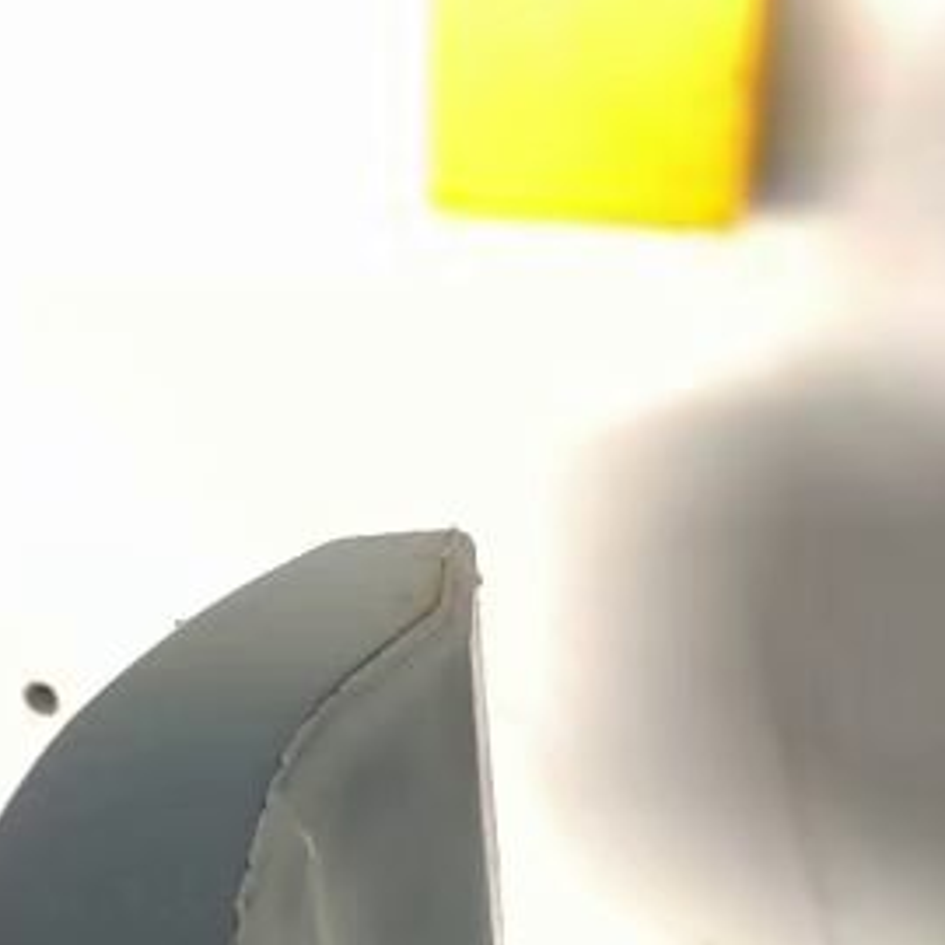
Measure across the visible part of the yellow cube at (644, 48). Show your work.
True span ≈ 3.9 cm
Endpoints: (436, 43), (761, 52)
Span in pixels = sqrt((761 - 436)^2 + (52 - 43)^2) = 325 px
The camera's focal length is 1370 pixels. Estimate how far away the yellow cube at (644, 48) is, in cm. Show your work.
Distance from the camera = focal length * true span / span in pixels = 1370 * 3.9 / 325 = 16.4 cm
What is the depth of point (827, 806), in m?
0.254
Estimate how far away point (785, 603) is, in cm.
23.6
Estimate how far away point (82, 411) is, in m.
0.252
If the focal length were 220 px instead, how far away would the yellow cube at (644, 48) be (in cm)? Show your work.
Distance from the camera = focal length * true span / span in pixels = 220 * 3.9 / 325 = 2.6 cm
